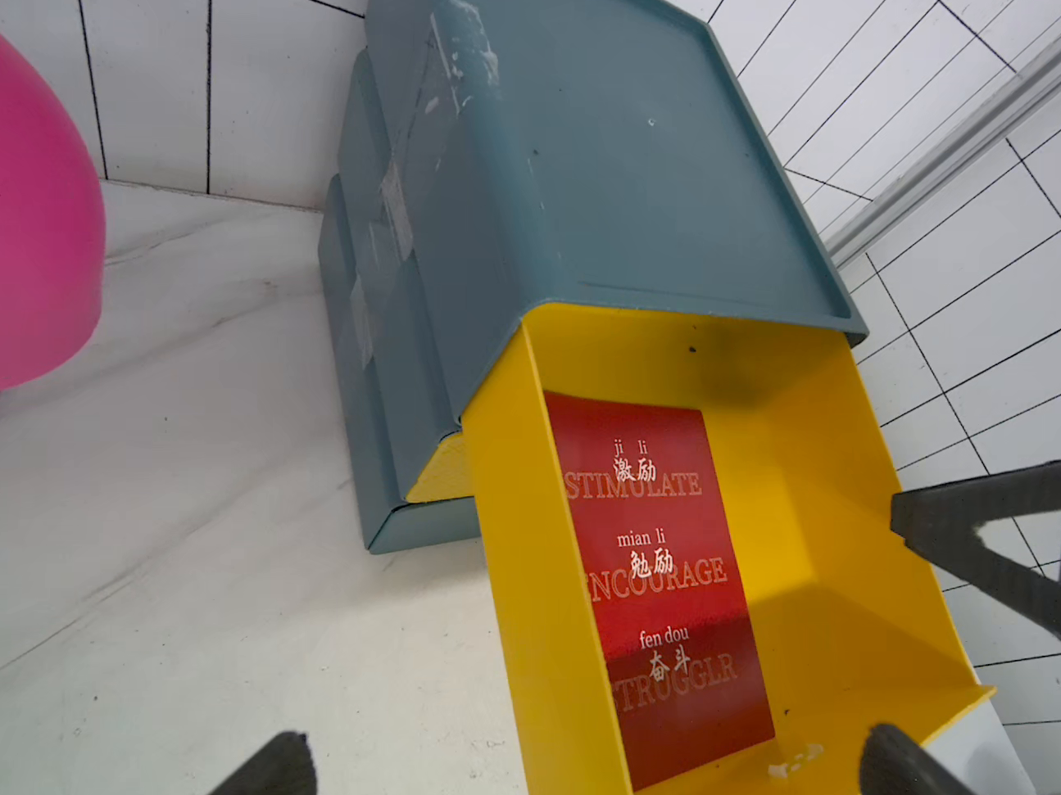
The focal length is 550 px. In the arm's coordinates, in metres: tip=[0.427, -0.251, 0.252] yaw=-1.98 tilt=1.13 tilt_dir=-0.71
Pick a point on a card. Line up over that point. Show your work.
Card: pixel (663, 580)
Where the gripper would land: (313, 789)
Gap right in the picture ≈ 0.090 m
Gap up in the picture ≈ 0.065 m
Picture right, in the arm's axes = (cos(yaw), sin(yaw)) = (cos(-1.98), sin(-1.98)) = (-0.398, -0.917)
Picture up, in the arm's axes = (-sin(yaw), cos(yaw)) = (0.917, -0.398)
Move = gap right · picture right + gap up · picture up = 0.090 · (-0.398, -0.917) + 0.065 · (0.917, -0.398) = (0.024, -0.108) m
Target = tip + move = (0.427, -0.251) + (0.024, -0.108) = (0.451, -0.359) m
Length of the move = √(0.024² + (-0.108)²) = 0.111 m
Lined up before the move (within 0.02 m)? 0.111 ≥ 0.02, so no
